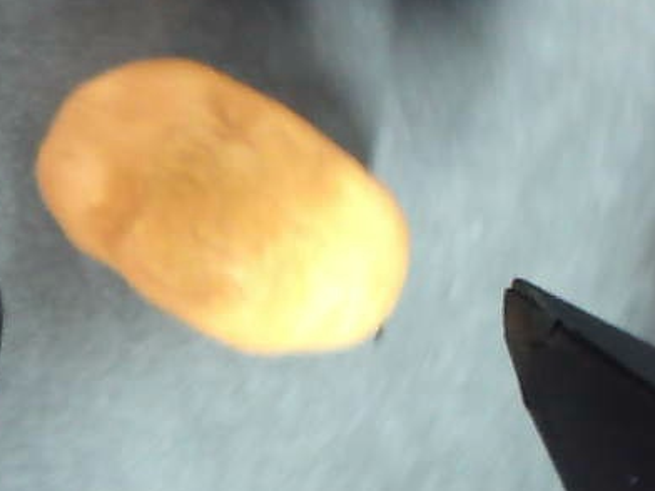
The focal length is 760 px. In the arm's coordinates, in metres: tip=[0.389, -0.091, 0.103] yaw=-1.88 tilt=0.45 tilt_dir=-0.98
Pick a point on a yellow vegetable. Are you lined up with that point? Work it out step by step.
Yellow vegetable: at (248, 227)
Where the gripper would land: (208, 275)
Gap right in the image ≈ 0.008 m
Gap up in the image ≈ 0.010 m
Image right, in the arm's axes = (cos(yaw), sin(yaw)) = (cos(-1.88), sin(-1.88)) = (-0.304, -0.953)
Image up, in the arm's axes = (-sin(yaw), cos(yaw)) = (0.953, -0.304)
Move = gap right · image right + gap up · image up = 0.008 · (-0.304, -0.953) + 0.010 · (0.953, -0.304) = (0.007, -0.011) m
New position = tip + move = (0.389, -0.091) + (0.007, -0.011) = (0.396, -0.102) m
Distance to move = √(0.007² + (-0.011)²) = 0.013 m
Lined up (within 0.02 m)? 0.013 < 0.02, so yes
